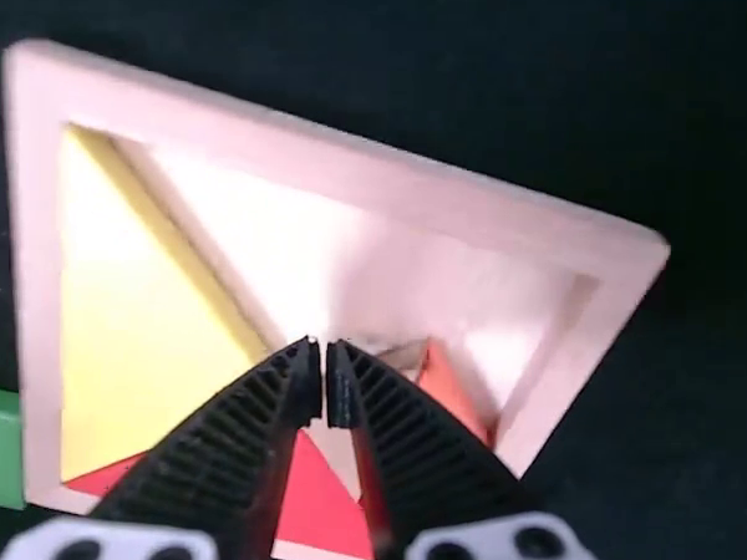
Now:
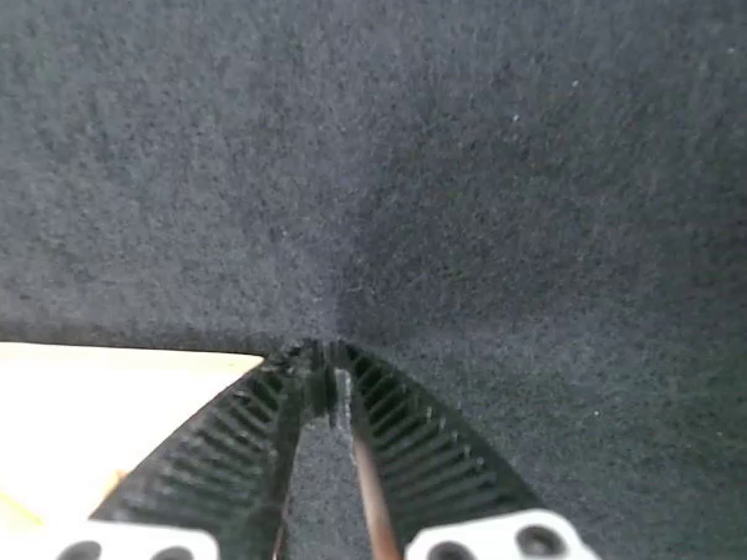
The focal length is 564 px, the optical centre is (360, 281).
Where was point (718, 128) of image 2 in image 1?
out of view
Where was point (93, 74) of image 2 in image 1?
out of view
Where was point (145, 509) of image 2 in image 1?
on the gripper
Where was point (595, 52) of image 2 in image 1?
out of view
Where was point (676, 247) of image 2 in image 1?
out of view
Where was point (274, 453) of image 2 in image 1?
on the gripper
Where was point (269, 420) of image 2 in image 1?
on the gripper
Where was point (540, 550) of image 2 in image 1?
on the gripper
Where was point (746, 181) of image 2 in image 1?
out of view
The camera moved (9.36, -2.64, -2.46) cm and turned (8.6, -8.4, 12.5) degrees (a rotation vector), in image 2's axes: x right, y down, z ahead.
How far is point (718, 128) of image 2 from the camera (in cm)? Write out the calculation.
In image 1: out of view, so can't triangulate
Estimated depth ≈ 10.9 cm
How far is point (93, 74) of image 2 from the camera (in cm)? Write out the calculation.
In image 1: out of view, so can't triangulate
Estimated depth ≈ 11.4 cm
